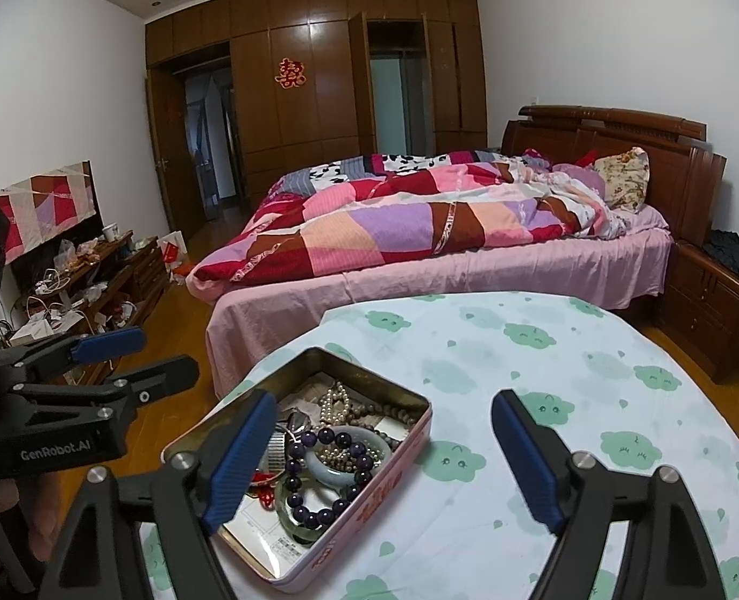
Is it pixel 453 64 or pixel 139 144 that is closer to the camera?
pixel 139 144

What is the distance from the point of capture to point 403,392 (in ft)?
0.942

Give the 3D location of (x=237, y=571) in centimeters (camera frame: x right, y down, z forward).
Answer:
(-10.0, 19.9, 16.6)

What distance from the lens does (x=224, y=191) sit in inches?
173.04

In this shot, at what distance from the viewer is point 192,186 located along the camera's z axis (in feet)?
11.300

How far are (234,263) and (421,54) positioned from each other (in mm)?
3181

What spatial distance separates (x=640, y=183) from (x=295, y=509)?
6.120ft

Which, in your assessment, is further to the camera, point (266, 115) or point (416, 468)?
point (266, 115)

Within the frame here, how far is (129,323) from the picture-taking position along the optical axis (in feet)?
5.145

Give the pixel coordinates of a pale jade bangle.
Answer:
[331,472]

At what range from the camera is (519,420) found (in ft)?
0.279

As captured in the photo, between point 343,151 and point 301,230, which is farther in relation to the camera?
point 343,151

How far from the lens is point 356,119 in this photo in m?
2.963

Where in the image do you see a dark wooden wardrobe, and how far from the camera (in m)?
(304, 118), 2.855 m

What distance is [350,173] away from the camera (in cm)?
189.0

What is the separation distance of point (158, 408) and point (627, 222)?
2.188 metres

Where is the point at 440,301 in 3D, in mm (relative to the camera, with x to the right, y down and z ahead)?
(105, 3, 480)

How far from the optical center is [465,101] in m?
2.967

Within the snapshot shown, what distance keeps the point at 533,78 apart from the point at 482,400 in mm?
3061
